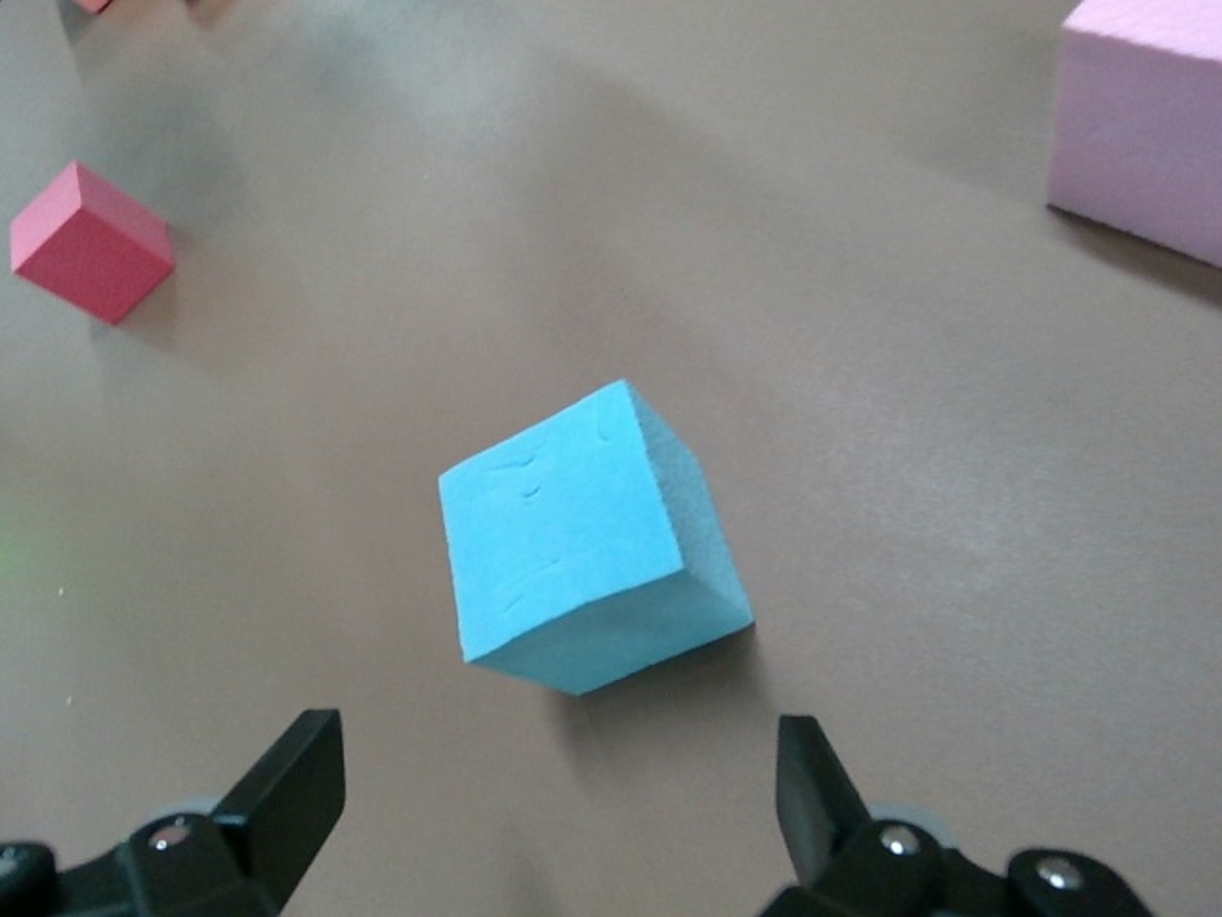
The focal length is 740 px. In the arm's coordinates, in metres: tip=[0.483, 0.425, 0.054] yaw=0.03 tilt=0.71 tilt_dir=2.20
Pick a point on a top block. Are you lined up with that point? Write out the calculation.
Top block: at (1138, 85)
Where the gripper would land if lowered vertically: (668, 749)
Error right in the picture ≈ 0.151 m
Error up in the picture ≈ 0.147 m
Picture right, in the arm's axes = (cos(yaw), sin(yaw)) = (cos(0.03), sin(0.03)) = (1.000, 0.030)
Picture up, in the arm's axes = (-sin(yaw), cos(yaw)) = (-0.030, 1.000)
Move = error right · picture right + error up · picture up = 0.151 · (1.000, 0.030) + 0.147 · (-0.030, 1.000) = (0.147, 0.152) m
New position = tip + move = (0.483, 0.425) + (0.147, 0.152) = (0.630, 0.577) m
Distance to move = √(0.147² + 0.152²) = 0.211 m
Lined up (within 0.02 m)? 0.211 ≥ 0.02, so no
